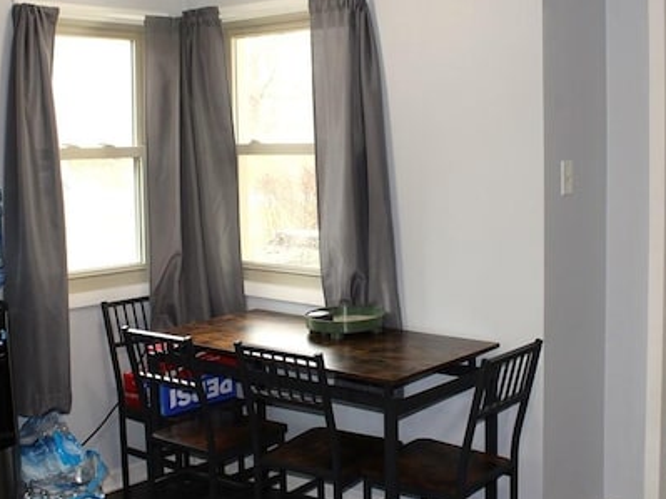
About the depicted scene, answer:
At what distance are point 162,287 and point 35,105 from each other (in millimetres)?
968

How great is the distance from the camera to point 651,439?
154 inches

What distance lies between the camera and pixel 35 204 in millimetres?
3987

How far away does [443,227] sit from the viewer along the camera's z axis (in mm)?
3816

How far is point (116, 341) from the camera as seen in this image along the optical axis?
444 centimetres

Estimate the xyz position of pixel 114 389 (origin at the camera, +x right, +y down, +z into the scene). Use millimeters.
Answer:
(-977, 626, 4490)

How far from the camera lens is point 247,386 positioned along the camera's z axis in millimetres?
3463

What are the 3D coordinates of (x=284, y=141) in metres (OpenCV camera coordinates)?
(-0.22, -0.49, 4.50)

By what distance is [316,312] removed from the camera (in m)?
3.98

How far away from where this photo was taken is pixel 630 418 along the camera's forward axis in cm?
395

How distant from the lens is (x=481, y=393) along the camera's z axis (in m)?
3.16

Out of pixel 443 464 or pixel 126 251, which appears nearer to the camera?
pixel 443 464

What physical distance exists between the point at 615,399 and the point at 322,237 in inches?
52.3

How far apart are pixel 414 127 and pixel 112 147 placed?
144cm

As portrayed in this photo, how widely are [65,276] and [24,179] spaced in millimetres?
437

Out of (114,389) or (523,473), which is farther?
(114,389)

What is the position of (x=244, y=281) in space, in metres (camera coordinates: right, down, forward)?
(-0.41, 0.15, 4.62)

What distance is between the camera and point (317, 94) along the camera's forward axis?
399 centimetres

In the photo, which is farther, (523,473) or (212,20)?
(212,20)

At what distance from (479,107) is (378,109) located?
43 cm

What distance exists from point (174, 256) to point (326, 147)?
36.8 inches
